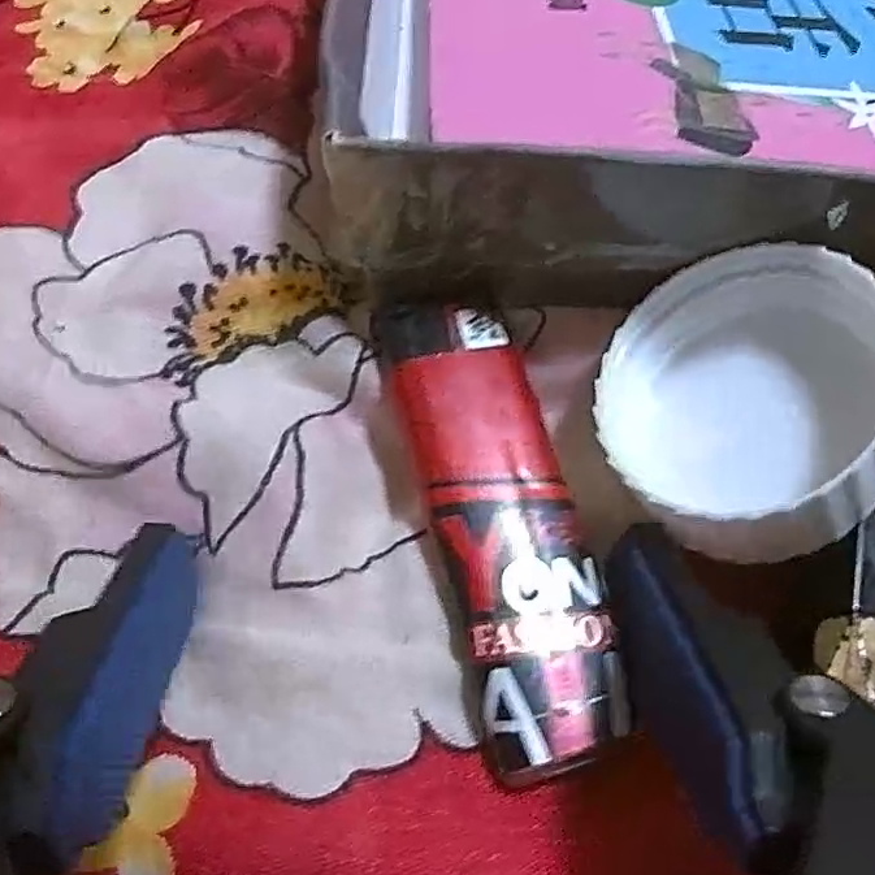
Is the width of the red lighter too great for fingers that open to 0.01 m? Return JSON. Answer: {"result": true}
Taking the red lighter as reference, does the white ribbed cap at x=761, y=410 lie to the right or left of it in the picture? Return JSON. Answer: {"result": "right"}
